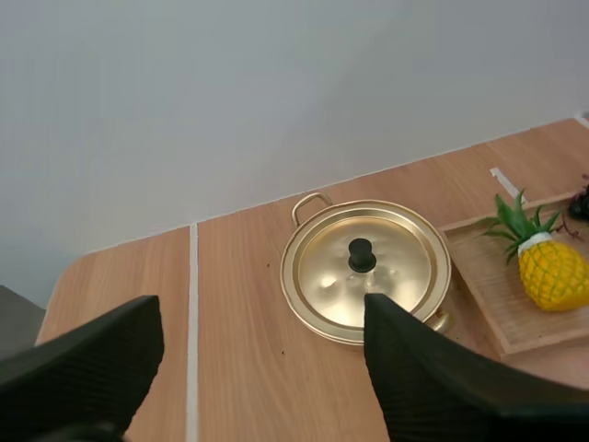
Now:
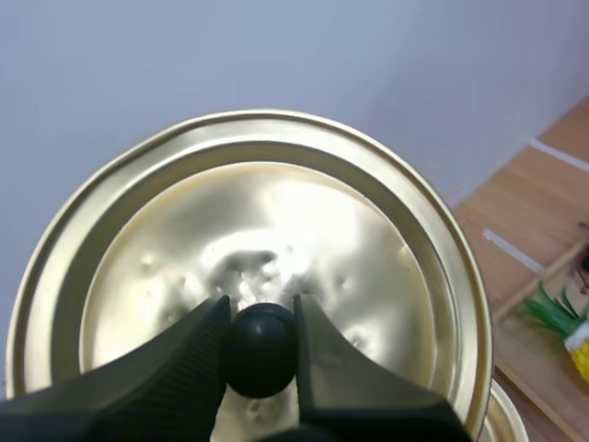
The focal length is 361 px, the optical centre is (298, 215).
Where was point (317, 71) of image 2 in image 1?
out of view
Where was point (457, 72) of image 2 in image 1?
out of view
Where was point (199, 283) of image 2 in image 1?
out of view
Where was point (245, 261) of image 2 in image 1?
out of view
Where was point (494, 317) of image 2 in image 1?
[467, 221]
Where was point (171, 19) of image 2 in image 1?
out of view
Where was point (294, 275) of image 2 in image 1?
out of view
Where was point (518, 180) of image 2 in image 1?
[545, 141]
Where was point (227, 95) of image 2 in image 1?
out of view
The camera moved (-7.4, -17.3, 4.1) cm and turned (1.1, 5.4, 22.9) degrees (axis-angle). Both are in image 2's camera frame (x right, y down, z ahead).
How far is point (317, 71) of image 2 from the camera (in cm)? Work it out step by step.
Match in image 1: out of view, so can't triangulate
Depth by eye ≈ 28.4 cm
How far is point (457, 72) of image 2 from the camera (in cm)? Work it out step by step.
Match in image 1: out of view, so can't triangulate
Depth by eye ≈ 37.1 cm
